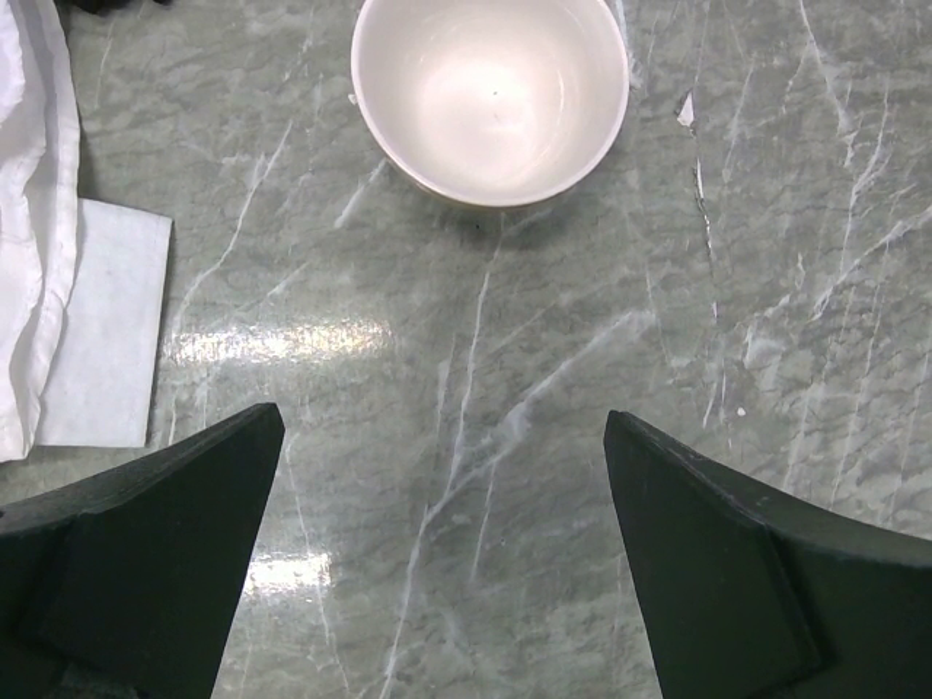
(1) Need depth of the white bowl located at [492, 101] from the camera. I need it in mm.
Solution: 286mm
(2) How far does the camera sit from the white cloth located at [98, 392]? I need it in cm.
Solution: 25cm
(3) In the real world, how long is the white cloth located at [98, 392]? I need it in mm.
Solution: 107mm
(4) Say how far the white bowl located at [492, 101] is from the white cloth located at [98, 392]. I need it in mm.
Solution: 231mm
